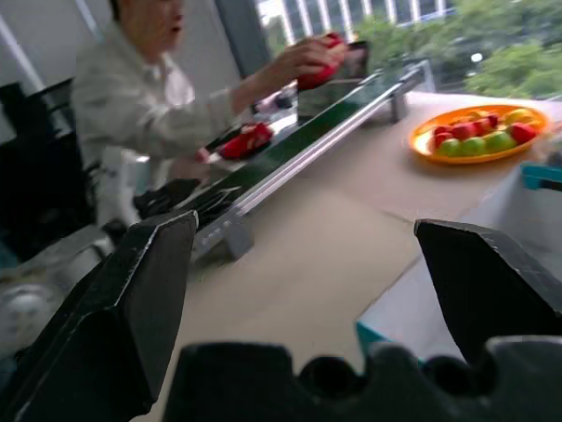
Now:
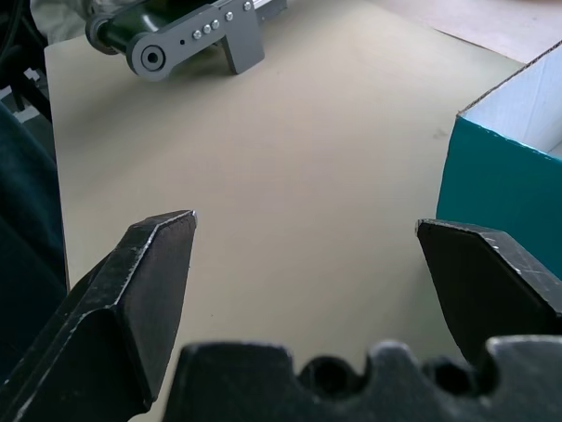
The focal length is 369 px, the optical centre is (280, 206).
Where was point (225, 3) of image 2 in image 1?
[222, 215]
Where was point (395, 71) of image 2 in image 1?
[353, 249]
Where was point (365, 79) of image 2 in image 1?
[331, 258]
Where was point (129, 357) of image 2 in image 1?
on the gripper
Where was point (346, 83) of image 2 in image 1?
[317, 263]
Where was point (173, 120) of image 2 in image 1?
hidden
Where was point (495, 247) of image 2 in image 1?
on the gripper
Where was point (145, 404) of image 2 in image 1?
on the gripper
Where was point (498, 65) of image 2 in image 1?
hidden
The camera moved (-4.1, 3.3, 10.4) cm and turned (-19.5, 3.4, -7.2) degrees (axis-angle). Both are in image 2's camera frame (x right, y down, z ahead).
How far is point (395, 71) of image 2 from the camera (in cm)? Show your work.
In image 1: (353, 249)
Lens distortion: small
With the camera's turn undone = (353, 249) rotated by (19.5, -3.4, 7.2) degrees = (333, 130)
Disparity in x = 333 - 395 = -62 px
Pixels from centre = 333 - 280 = 53 px
Depth = (focal length · move right - pixels from centre · move ahead) / disparity = (369 · (-4.1) - 53 · 10.4) / (-62) = (-1512.9 - 551.2) / (-62) = -2064.1 / (-62) = 33.3 cm
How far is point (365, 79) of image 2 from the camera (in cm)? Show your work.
In image 1: (331, 258)
Lens distortion: small
With the camera's turn undone = (331, 258) rotated by (19.5, -3.4, 7.2) degrees = (310, 136)
Disparity in y = 136 - 79 = 57 px
Pixels from centre = 136 - 206 = -70 px
Depth = (focal length · move down - pixels from centre · move ahead) / disparity = (369 · 3.3 - (-70) · 10.4) / 57 = (1217.7 - (-728)) / 57 = 1945.7 / 57 = 34.1 cm
